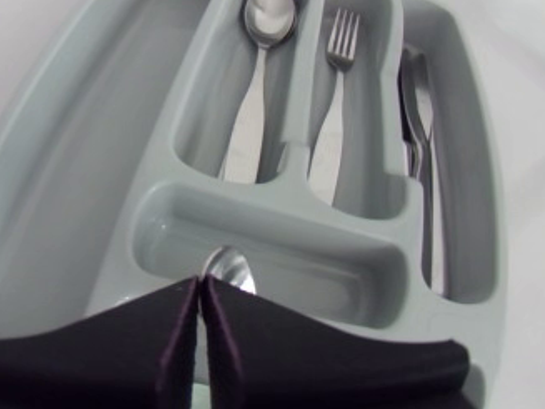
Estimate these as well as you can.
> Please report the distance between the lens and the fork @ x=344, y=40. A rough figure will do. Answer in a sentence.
Relative to the camera, the fork @ x=344, y=40 sits at a depth of 293 mm.
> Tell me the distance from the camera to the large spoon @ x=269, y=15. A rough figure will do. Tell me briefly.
The large spoon @ x=269, y=15 is at a depth of 273 mm.
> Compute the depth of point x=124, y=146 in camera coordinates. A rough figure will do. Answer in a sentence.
The estimated depth of point x=124, y=146 from the camera is 214 mm.
